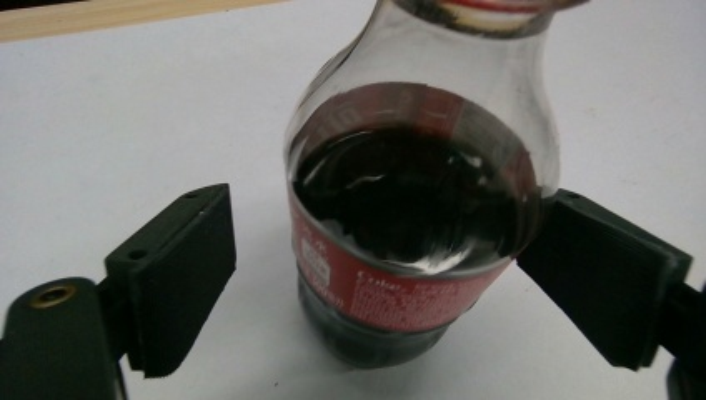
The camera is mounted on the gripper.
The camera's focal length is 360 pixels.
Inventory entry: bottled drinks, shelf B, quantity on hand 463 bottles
how far the point at (x=198, y=302) from the bottle at (x=417, y=207)
In cm, please. distance from the point at (x=198, y=302) to the bottle at (x=417, y=207) is roughly 5.8 centimeters
What is the distance between the camera and the point at (x=578, y=160), in cm? In this image, the depth of the point at (x=578, y=160) is roughly 23.3 centimeters.
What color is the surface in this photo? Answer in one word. White
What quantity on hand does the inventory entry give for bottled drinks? 463 bottles
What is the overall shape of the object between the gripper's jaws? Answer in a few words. Rounded, narrowing toward the top
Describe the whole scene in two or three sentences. A clear bottle with a red label stands on a white surface, partly filled with dark liquid. Two black gripper jaws are positioned on either side of it. A strip of light wood-colored material is visible at the top left.
